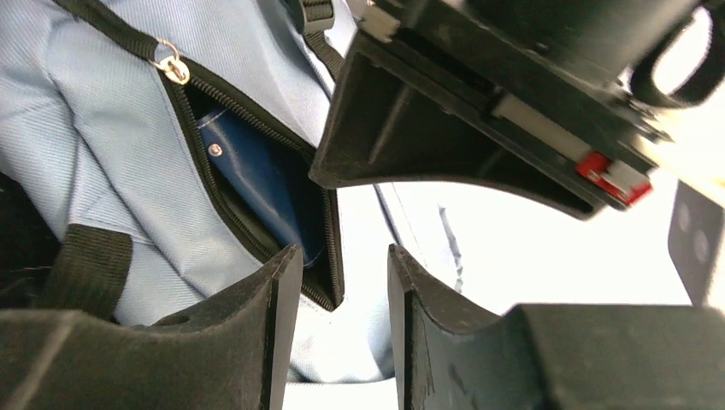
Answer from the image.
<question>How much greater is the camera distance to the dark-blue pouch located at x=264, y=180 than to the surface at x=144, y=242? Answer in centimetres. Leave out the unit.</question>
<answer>3.4</answer>
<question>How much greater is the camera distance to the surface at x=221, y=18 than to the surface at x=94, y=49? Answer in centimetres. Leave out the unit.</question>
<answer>5.9</answer>
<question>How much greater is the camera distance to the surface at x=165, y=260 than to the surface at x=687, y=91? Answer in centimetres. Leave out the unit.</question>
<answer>4.8</answer>
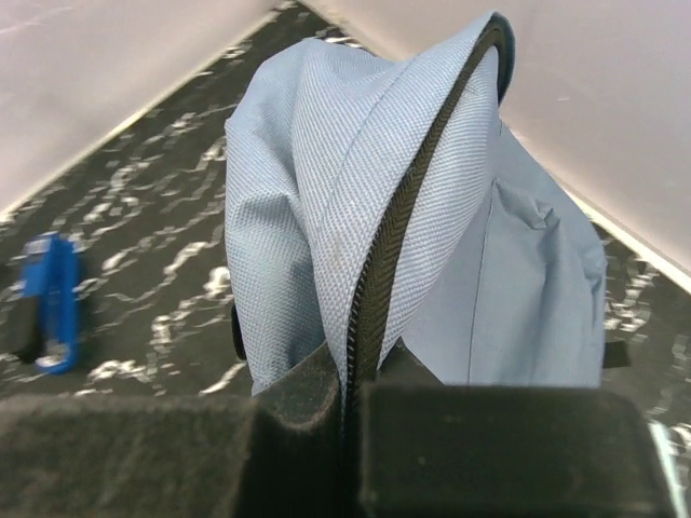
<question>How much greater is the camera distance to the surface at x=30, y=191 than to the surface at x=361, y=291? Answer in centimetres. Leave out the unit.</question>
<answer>52.1</answer>
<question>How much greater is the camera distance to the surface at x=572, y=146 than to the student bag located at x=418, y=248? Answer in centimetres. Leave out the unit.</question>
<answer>39.6</answer>
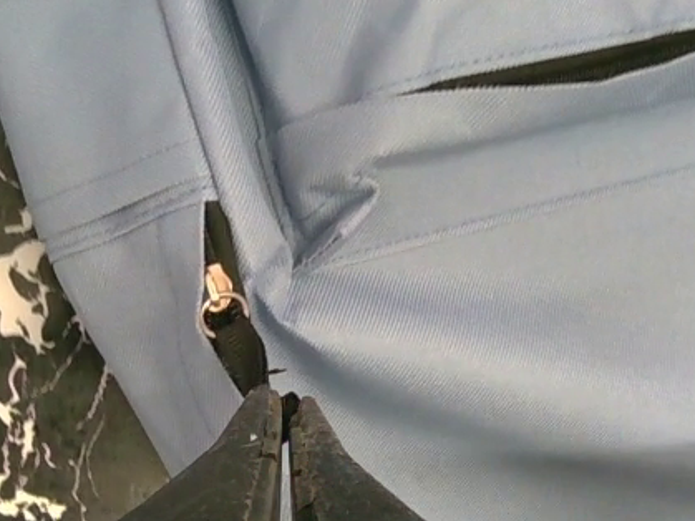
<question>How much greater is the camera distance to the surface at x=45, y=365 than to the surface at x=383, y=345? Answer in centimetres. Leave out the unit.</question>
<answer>3.9</answer>
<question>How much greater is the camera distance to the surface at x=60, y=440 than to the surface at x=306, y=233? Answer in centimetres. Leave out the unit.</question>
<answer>4.7</answer>
